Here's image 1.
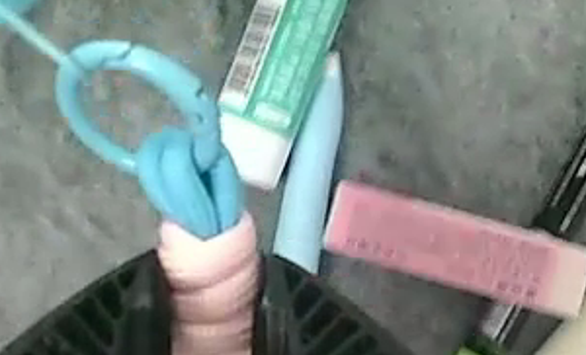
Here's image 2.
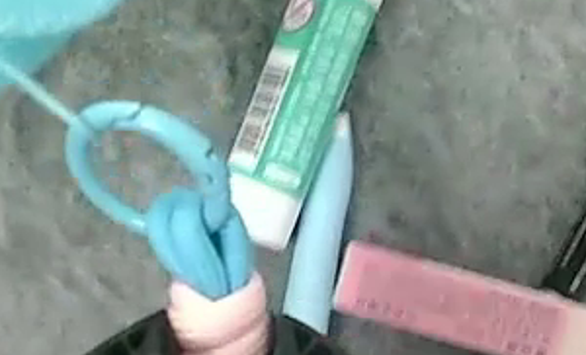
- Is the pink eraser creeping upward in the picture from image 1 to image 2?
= no
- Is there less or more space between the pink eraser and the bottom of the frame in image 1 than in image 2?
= more
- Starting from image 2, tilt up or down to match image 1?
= down
